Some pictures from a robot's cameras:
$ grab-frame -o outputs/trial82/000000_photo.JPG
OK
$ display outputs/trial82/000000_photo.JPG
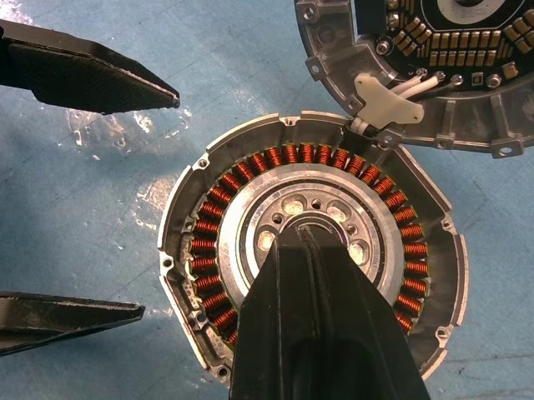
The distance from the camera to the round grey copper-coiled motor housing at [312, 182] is 0.12 meters.
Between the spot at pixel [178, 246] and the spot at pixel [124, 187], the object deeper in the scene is the spot at pixel [124, 187].
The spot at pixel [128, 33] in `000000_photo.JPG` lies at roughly 0.17 meters from the camera.
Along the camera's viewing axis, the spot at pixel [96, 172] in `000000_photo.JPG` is 0.14 meters out.
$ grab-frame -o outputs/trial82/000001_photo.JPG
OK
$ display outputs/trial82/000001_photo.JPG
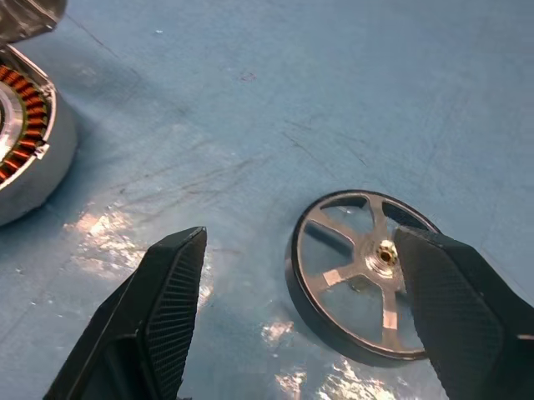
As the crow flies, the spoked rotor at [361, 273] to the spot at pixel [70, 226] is 0.16 meters.
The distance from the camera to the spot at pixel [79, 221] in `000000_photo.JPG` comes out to 0.13 meters.
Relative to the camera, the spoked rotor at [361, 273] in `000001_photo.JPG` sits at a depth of 0.17 meters.
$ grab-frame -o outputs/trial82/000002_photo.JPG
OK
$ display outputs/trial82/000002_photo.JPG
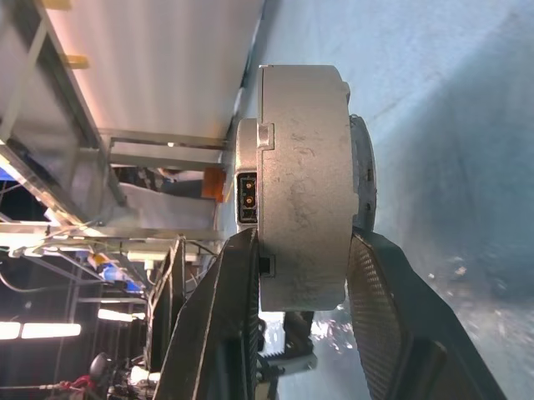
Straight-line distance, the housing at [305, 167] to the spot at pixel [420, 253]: 0.10 meters.
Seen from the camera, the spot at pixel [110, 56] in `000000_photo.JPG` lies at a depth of 0.11 meters.
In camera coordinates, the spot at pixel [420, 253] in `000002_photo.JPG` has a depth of 0.16 meters.
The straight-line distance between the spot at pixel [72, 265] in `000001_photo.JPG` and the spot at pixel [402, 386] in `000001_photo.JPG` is 0.18 meters.
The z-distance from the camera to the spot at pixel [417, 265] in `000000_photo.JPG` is 0.12 meters.
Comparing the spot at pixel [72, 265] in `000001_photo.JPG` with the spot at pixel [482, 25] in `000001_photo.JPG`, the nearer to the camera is the spot at pixel [72, 265] in `000001_photo.JPG`.
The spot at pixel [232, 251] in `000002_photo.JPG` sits 0.08 meters from the camera.
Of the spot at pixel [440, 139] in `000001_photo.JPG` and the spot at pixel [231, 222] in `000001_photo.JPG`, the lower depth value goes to the spot at pixel [231, 222] in `000001_photo.JPG`.
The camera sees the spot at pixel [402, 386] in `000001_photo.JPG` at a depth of 0.17 meters.
